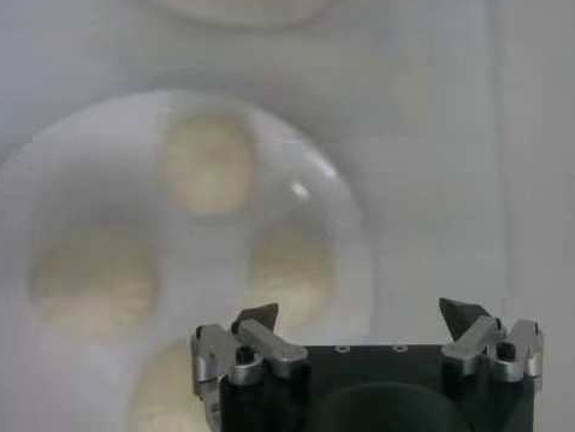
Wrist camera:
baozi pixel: 209,164
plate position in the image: 345,218
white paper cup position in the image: not found
